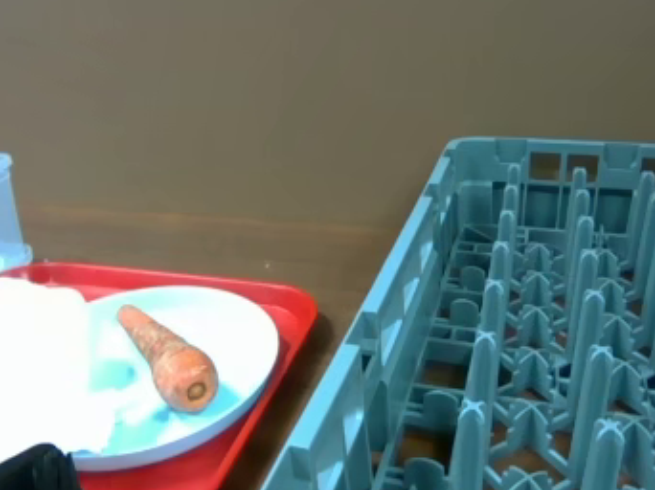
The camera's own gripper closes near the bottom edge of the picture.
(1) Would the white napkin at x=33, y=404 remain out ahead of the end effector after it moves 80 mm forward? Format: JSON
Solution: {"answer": true}
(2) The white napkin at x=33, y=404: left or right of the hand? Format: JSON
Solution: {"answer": "left"}
